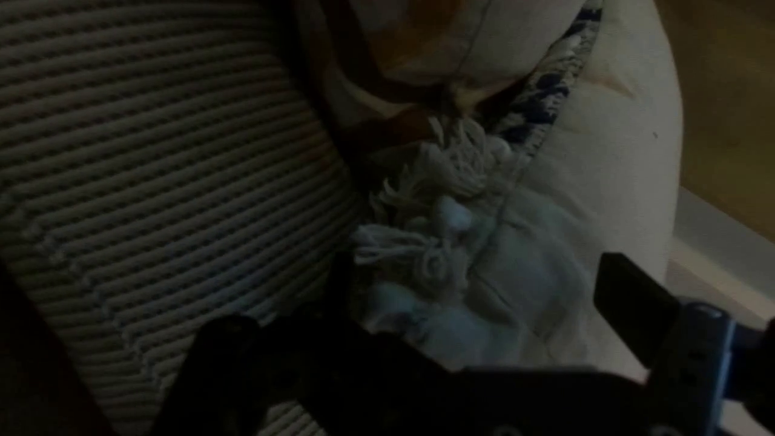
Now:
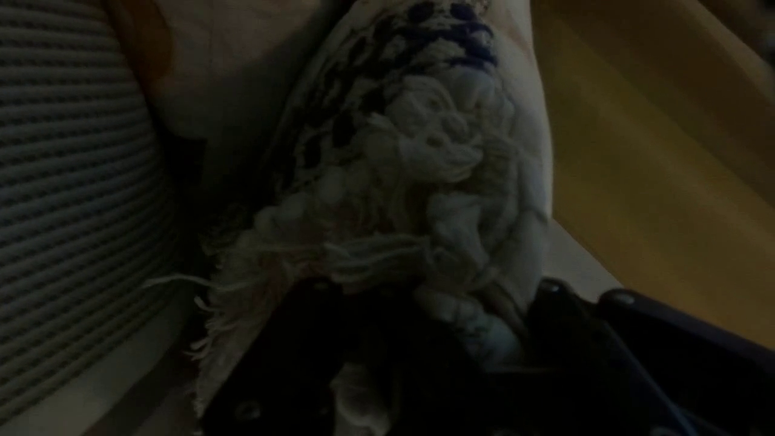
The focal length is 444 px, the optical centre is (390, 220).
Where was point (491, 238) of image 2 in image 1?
moved
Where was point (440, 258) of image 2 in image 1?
moved
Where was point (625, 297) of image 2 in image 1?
on the gripper
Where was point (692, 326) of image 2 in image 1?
on the gripper
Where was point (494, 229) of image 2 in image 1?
moved
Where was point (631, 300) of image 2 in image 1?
on the gripper
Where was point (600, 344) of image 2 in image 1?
on the gripper
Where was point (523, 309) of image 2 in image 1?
on the gripper
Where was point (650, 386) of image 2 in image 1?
on the gripper
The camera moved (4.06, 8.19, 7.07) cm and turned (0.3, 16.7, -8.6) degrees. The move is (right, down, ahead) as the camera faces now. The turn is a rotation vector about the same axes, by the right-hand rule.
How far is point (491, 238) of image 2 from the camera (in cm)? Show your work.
In image 1: it moved, so can't triangulate
Depth ~ 12.2 cm
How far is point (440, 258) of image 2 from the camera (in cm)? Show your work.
In image 1: it moved, so can't triangulate
Depth ~ 11.9 cm
